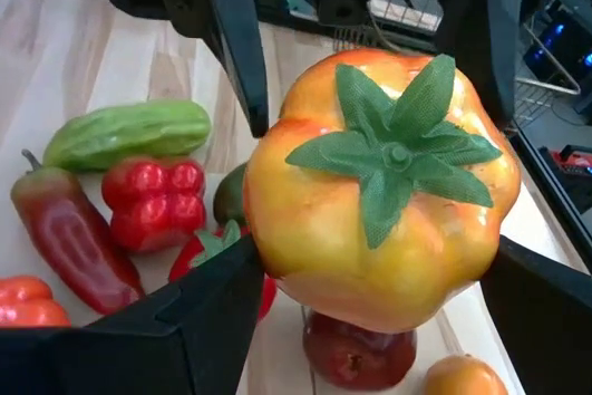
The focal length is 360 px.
Operator: Suppose this picture is shown in a mirrored, selfie-style preview. Does the red bell pepper at pixel x=153, y=189 appear on the left or right side of the orange-yellow toy tomato at pixel x=381, y=181?
[A] right
[B] left
Robot: A
Operator: To stack the orange-yellow toy tomato at pixel x=381, y=181 on top of the red bell pepper at pixel x=153, y=189, which way across the picture must the orange-yellow toy tomato at pixel x=381, y=181 be moved, left or right?
[A] left
[B] right
Robot: A
Operator: Camera's-eye view: which sideways move, right or left, would risk hitting the long red chili at pixel x=64, y=221?
[A] right
[B] left
Robot: B
